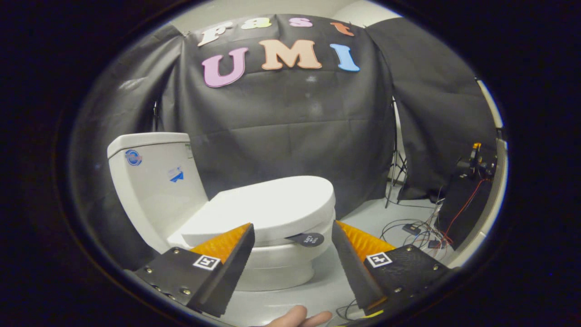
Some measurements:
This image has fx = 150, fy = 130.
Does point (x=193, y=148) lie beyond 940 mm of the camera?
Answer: No.
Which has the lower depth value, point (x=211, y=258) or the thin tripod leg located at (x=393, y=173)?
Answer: Closer: point (x=211, y=258)
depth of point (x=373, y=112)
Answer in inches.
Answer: 29.5 in.
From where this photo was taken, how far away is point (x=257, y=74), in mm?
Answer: Close to 650 mm.
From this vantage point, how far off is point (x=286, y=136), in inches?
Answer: Its depth is about 29.2 in.
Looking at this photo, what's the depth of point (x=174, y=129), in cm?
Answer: It's roughly 61.4 cm from the lens.
